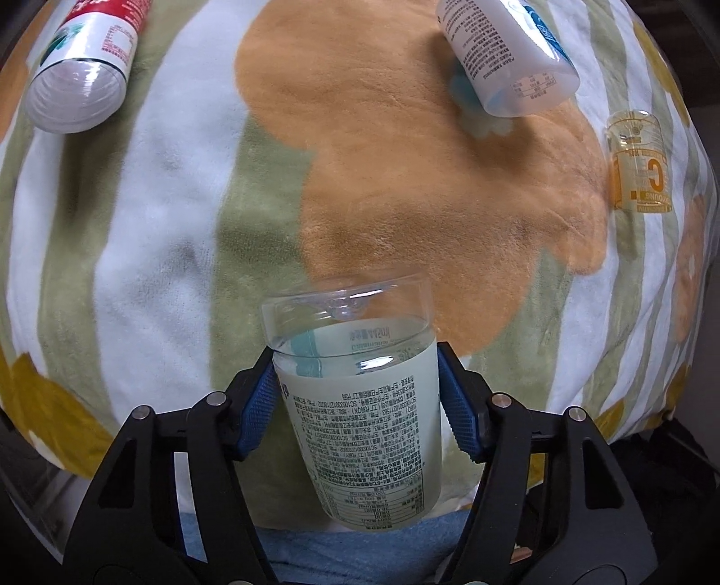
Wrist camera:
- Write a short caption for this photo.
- Gripper holding a container over a patterned blanket
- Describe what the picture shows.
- A black gripper with blue pads holds a clear labelled container above a striped, flowered blanket, with three other containers lying further away.
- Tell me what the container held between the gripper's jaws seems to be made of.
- It seems to be made of clear plastic.
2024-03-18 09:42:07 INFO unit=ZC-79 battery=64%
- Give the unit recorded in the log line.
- ZC-79
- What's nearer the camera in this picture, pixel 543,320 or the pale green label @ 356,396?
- The pale green label @ 356,396.
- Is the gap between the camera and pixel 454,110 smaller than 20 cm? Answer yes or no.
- Yes.
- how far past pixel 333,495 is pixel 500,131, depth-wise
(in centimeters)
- 3.7 cm.
